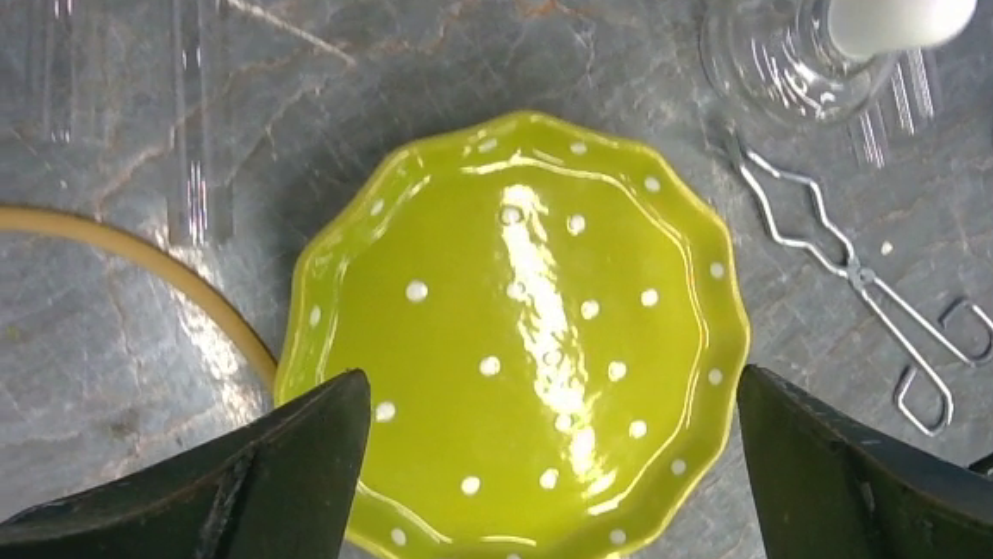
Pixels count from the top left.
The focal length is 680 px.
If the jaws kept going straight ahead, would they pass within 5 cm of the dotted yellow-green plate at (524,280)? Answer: no
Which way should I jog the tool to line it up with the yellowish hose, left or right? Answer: left
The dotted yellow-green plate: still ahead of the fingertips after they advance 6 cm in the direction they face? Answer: yes
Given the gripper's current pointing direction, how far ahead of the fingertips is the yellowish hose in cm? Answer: 7.8 cm
